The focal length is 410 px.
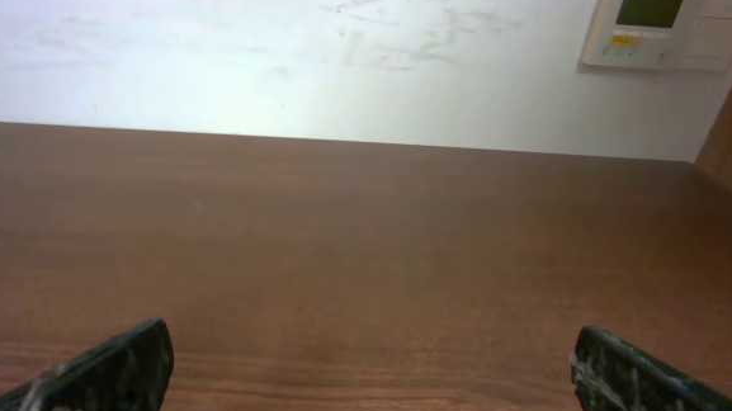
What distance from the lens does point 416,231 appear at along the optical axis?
42.9 centimetres

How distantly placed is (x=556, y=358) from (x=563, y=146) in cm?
42.7

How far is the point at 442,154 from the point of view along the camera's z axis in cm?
60.5

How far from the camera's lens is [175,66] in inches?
22.16

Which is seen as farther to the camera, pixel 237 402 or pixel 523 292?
pixel 523 292

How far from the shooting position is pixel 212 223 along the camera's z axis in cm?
41.8

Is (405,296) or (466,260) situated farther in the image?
(466,260)

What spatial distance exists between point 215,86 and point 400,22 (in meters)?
0.270

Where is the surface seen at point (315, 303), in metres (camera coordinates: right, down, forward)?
(-0.040, 0.079, 0.334)

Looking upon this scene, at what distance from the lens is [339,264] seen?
14.86 inches

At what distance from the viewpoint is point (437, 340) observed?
1.012 ft

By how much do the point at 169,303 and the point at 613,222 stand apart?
46.8 cm

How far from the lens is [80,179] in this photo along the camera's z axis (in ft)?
1.567

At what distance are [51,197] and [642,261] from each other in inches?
24.39

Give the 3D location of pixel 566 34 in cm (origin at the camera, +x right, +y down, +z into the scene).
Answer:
(27.4, -23.3, 54.9)

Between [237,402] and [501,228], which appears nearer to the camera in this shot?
[237,402]

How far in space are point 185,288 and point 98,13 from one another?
1.361 ft

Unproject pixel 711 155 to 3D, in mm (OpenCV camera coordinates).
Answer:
(536, -78, 620)

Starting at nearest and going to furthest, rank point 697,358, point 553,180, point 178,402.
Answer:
point 178,402 → point 697,358 → point 553,180

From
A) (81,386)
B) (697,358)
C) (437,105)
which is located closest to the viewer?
(81,386)

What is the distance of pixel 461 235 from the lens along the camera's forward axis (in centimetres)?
43.0

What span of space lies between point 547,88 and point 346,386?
20.01 inches

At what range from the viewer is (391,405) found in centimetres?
26.2
